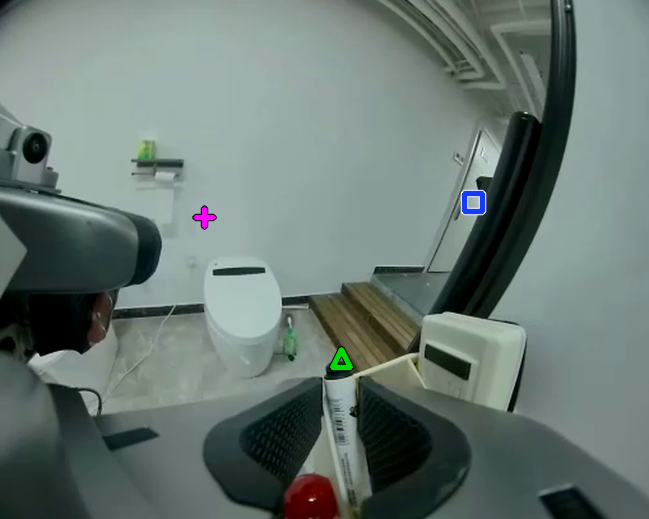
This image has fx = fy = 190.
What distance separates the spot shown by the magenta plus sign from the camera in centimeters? 108
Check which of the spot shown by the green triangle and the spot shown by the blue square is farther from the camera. spot shown by the blue square
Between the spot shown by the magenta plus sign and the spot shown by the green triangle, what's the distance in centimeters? 126
